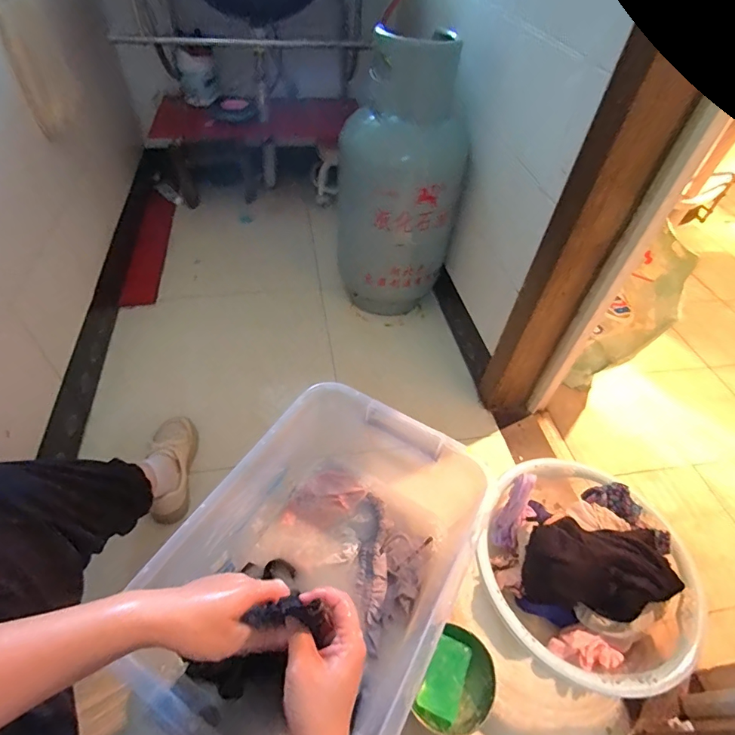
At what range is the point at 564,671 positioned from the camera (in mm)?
637

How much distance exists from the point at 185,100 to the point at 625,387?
158.4 cm

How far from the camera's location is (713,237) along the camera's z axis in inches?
72.15

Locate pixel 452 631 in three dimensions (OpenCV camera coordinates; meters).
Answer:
(0.144, 0.447, 0.733)

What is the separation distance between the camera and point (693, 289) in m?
1.444

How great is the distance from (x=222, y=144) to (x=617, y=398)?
1465mm

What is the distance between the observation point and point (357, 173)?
1.091m

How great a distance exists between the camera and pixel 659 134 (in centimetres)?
62.0

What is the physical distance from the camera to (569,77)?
704 mm

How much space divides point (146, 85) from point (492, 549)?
1545 millimetres

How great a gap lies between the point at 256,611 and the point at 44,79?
114.3cm

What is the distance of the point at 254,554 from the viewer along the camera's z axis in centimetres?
72.9

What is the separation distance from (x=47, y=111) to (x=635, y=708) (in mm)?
1611

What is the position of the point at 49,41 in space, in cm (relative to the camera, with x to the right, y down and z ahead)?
(-69.6, -71.4, 94.7)

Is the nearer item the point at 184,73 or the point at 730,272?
the point at 184,73

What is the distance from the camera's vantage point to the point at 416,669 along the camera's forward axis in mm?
497

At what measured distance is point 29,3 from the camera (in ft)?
2.820

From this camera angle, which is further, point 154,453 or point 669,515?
point 669,515

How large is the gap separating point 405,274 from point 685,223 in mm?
1511

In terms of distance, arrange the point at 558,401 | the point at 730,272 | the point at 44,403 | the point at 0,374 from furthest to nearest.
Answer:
the point at 730,272
the point at 558,401
the point at 44,403
the point at 0,374

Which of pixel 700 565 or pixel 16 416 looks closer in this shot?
pixel 16 416

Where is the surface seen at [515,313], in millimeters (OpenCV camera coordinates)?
(315, -115, 919)

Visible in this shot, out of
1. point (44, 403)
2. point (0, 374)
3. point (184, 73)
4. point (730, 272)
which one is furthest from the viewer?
point (730, 272)
